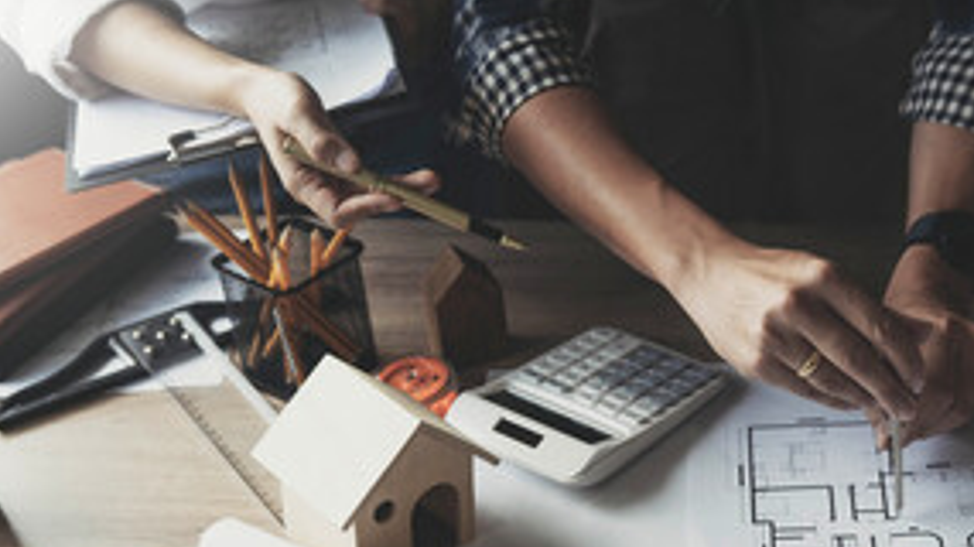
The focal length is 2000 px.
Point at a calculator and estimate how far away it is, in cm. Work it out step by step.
Pixel: (586, 405)
Edge pixels: (463, 432), (729, 374)
Apparent span = √((729 - 463)² + (432 - 374)²) = 272 px
Physical span ≈ 15.3 cm
Distance = focal length × physical span / apparent span = 2000 × 15.3 / 272 = 112.5 cm
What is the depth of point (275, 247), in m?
1.144
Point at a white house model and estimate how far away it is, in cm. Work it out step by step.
Pixel: (367, 470)
Edge pixels: (285, 408), (463, 541)
Apparent span = √((463 - 285)² + (541 - 408)²) = 222 px
Physical span ≈ 11.2 cm
Distance = focal length × physical span / apparent span = 2000 × 11.2 / 222 = 100.9 cm
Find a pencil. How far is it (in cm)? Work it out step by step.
Pixel: (404, 196)
Edge pixels: (281, 145), (524, 247)
Apparent span = √((524 - 281)² + (247 - 145)²) = 264 px
Physical span ≈ 14.8 cm
Distance = focal length × physical span / apparent span = 2000 × 14.8 / 264 = 112.1 cm
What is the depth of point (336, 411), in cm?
101.6
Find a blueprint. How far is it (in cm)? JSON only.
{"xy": [948, 517], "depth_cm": 106.0}
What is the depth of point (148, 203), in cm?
126.8
